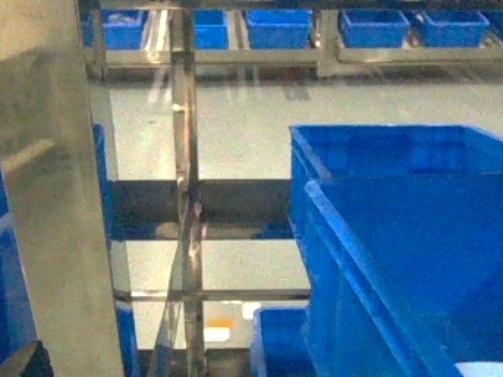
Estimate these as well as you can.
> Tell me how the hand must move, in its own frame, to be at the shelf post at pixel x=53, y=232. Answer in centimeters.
8.4 to the left; 4.8 down; 12.3 forward
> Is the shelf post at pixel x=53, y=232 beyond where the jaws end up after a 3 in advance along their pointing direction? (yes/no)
yes
